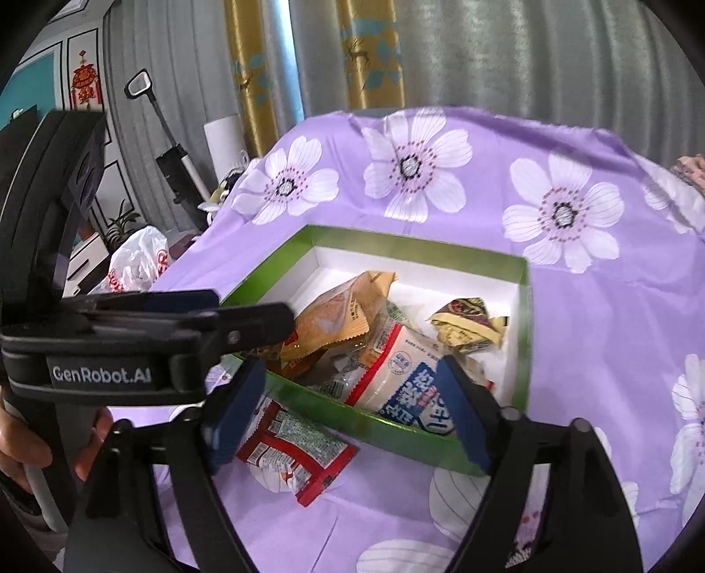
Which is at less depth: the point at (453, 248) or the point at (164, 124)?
point at (453, 248)
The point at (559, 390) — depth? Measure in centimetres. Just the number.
18.9
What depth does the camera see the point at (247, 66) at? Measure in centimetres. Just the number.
79.4
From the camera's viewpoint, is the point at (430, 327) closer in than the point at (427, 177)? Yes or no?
Yes.
